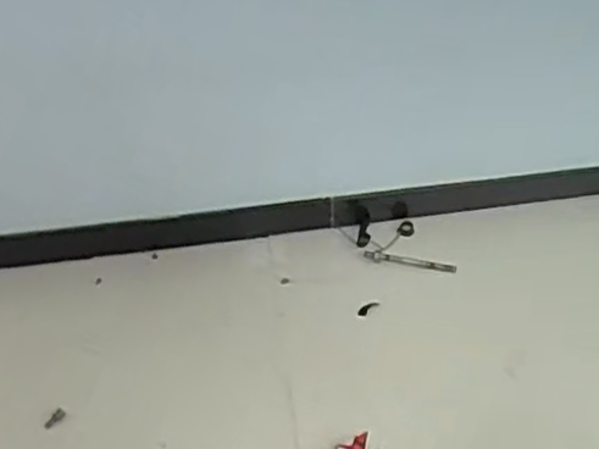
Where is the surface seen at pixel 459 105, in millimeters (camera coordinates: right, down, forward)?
(143, -107, 689)

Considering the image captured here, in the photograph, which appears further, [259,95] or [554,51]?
[259,95]

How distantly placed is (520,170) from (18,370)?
1.945ft

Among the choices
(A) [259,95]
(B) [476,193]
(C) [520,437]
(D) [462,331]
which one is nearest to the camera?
(A) [259,95]

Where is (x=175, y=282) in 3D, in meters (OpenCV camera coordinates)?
(-0.146, 0.069, 0.957)

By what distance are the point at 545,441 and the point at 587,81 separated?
0.354 metres

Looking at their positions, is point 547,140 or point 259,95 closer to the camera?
point 259,95

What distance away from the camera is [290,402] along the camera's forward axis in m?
0.800

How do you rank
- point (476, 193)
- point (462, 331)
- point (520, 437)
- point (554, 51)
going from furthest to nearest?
point (476, 193), point (462, 331), point (520, 437), point (554, 51)

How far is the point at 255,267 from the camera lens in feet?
3.102

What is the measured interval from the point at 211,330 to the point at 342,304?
0.487ft

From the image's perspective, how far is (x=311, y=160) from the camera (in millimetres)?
852

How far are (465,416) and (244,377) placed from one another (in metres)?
0.234

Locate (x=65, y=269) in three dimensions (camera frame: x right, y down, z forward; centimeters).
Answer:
(-26.9, 5.1, 95.2)

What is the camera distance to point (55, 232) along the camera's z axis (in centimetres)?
87.7

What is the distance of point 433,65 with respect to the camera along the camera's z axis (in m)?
0.569

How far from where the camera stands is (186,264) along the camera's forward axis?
3.193 ft

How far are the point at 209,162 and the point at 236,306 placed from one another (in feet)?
0.625

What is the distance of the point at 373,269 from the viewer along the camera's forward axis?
93.6 centimetres

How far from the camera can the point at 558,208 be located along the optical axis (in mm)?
994

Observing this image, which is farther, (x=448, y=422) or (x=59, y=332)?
(x=59, y=332)

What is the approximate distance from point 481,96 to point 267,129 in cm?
21.2

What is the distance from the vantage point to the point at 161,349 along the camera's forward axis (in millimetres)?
882
